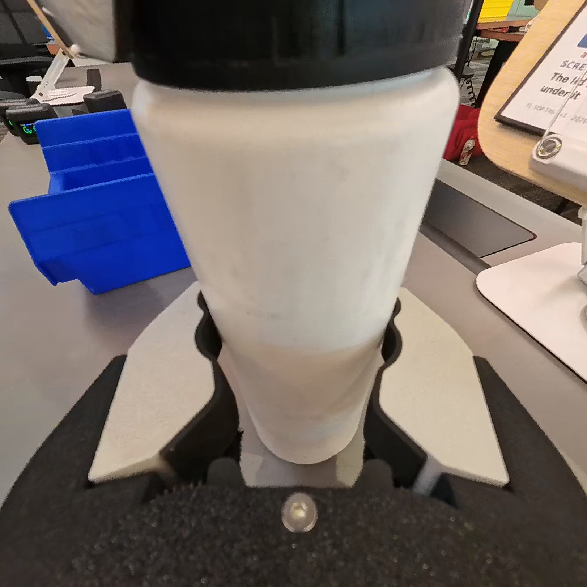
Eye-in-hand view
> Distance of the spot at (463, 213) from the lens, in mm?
375 millimetres
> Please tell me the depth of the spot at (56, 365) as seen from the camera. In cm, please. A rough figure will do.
23 centimetres
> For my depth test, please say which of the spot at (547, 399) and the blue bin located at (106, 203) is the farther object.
the blue bin located at (106, 203)
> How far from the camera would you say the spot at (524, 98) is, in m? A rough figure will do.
0.19 metres
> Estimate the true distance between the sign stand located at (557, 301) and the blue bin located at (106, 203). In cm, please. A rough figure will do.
39 centimetres
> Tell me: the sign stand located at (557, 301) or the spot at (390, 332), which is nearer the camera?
the spot at (390, 332)
